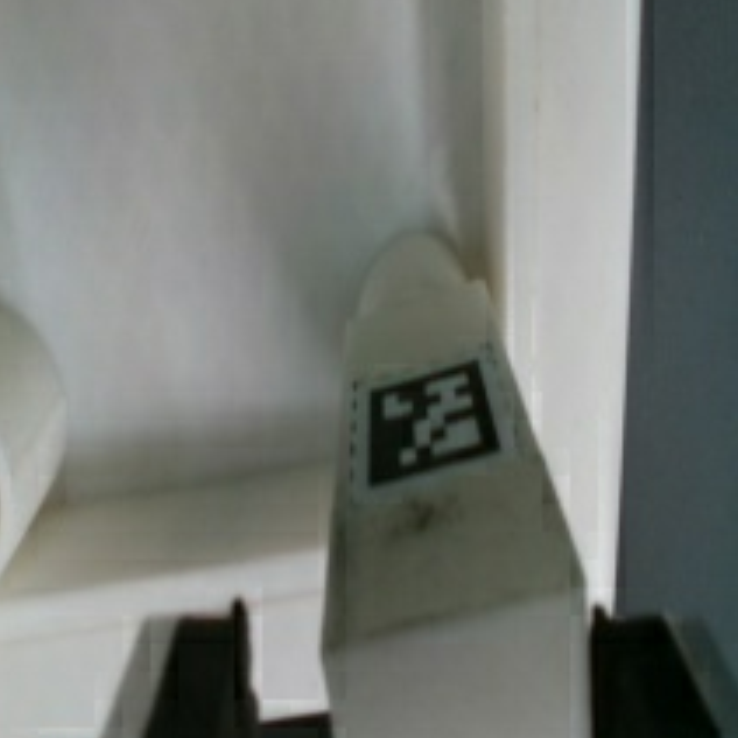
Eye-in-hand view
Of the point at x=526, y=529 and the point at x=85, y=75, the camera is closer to the point at x=526, y=529.
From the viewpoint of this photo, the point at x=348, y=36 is 136 mm away.
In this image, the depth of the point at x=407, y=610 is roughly 68 mm.
